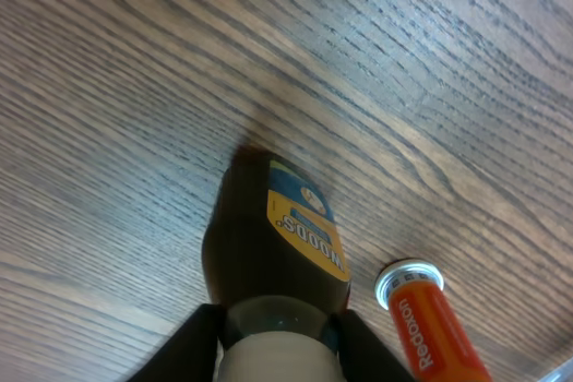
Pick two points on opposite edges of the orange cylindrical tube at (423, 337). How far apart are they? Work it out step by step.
Real size ≈ 2.5 cm
Opposite edges: (404, 347), (457, 321)
Size in pixels = √((457 - 404)² + (347 - 321)²) = 59 px
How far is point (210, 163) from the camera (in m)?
0.16
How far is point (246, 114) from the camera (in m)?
0.14
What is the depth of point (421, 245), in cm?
17.6
